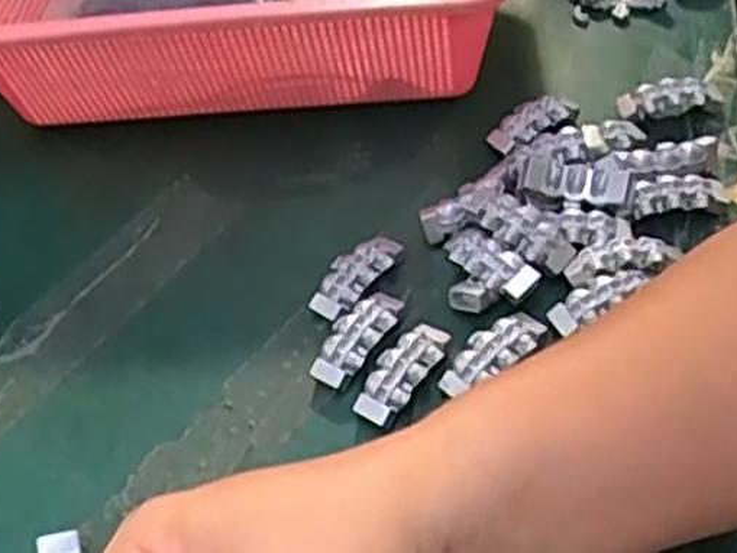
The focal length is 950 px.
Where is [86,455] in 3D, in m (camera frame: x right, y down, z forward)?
(-0.112, 0.071, 0.375)

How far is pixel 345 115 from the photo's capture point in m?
0.49

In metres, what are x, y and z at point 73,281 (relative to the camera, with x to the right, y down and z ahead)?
(-0.137, 0.002, 0.438)

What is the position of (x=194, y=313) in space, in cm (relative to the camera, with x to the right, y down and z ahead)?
(-7.6, 1.6, 41.6)

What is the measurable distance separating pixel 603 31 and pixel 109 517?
354mm

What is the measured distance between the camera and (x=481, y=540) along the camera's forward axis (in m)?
0.24

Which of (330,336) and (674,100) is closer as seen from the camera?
(330,336)

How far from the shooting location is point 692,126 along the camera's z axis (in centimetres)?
45.7

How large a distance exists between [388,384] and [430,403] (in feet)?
0.06

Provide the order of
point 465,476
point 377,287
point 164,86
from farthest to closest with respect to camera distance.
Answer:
point 164,86 > point 377,287 > point 465,476

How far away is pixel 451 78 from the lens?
1.523 ft

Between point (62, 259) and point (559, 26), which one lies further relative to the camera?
point (559, 26)

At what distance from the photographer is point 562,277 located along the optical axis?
391 millimetres

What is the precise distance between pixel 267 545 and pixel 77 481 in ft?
0.58

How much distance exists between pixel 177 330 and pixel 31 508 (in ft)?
0.31

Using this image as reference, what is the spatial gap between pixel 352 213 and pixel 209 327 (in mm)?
86

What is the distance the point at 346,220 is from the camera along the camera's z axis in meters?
0.44

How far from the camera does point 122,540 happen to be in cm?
22.6

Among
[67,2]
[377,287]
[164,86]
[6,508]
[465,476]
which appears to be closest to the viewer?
[465,476]

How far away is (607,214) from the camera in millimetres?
405

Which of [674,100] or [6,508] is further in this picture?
[674,100]

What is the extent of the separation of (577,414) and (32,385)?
0.804 feet

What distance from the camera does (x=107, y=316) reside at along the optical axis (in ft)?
1.38
